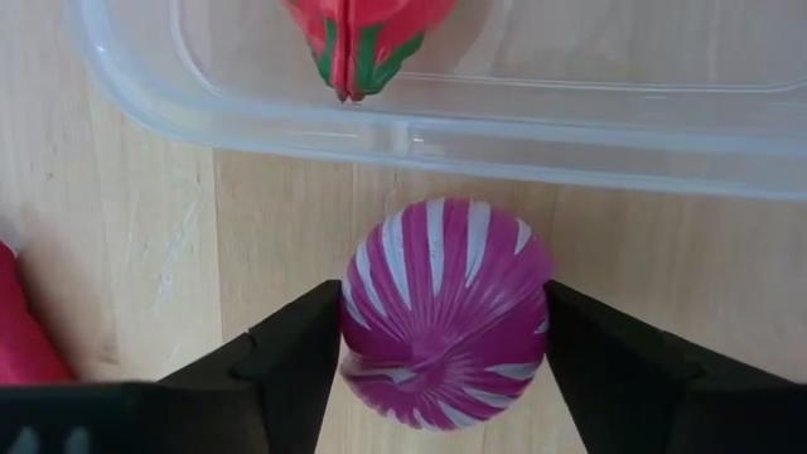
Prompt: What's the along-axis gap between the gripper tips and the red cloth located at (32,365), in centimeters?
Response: 2.8

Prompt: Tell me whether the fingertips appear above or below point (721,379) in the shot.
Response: Above

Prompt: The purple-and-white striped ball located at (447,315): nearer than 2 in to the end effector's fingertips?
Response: Yes

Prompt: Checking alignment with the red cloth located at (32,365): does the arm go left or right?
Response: left

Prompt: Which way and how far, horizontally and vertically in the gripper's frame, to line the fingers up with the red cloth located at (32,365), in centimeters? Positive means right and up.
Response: (-15.0, -4.3)

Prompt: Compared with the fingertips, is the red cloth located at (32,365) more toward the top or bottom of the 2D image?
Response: Bottom

